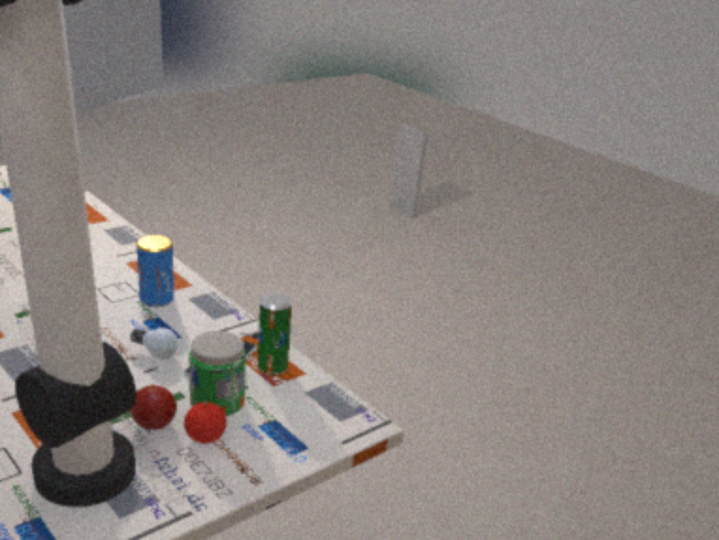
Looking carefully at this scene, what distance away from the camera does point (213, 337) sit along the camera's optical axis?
120.6cm

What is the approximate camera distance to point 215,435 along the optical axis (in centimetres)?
112.8

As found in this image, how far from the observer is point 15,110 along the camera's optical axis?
812 mm

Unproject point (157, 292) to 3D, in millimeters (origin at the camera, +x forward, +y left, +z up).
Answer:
(1476, 383, -44)

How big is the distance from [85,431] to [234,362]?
0.852 feet

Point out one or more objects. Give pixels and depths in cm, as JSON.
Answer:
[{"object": "bulb", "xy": [157, 341], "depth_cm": 130.8}, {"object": "jar", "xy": [217, 371], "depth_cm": 116.3}, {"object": "can", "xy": [273, 333], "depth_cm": 128.7}]

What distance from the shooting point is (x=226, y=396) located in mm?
1188

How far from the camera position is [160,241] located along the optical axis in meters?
1.471

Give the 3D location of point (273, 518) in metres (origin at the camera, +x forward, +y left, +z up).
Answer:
(2.251, 0.253, -0.727)

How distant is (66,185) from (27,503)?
0.440 m

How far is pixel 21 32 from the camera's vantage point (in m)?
0.783

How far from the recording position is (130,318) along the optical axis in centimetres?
144.7

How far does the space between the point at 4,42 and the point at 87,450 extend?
1.658ft

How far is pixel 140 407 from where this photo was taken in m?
1.132
